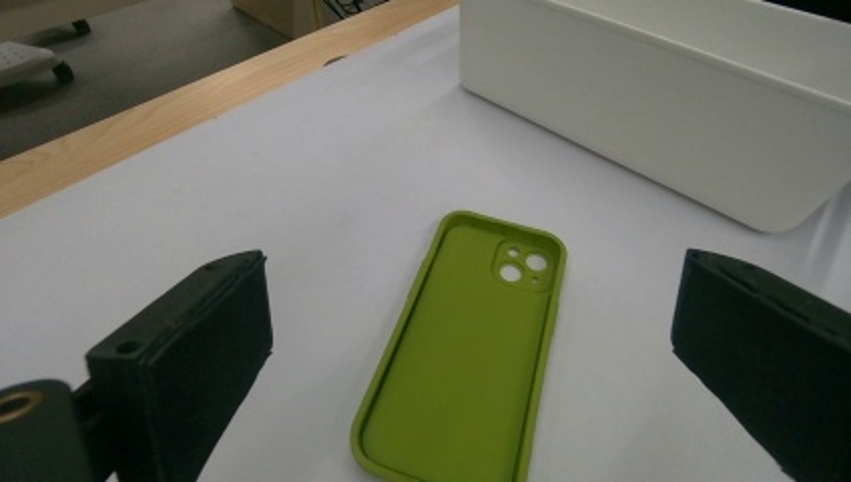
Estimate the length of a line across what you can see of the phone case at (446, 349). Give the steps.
Physical span ≈ 7.6 cm
Opposite edges: (392, 339), (544, 367)
Span in the image = √((544 − 392)² + (367 − 339)²) = 155 px
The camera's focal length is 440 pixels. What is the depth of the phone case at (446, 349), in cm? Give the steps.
Depth = focal length × physical span / span in the image = 440 × 7.6 / 155 = 21.6 cm
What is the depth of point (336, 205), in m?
0.286
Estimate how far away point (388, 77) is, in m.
0.386
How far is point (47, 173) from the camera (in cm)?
32.7
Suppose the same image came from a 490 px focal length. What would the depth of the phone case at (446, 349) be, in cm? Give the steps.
Depth = focal length × physical span / span in the image = 490 × 7.6 / 155 = 24.0 cm
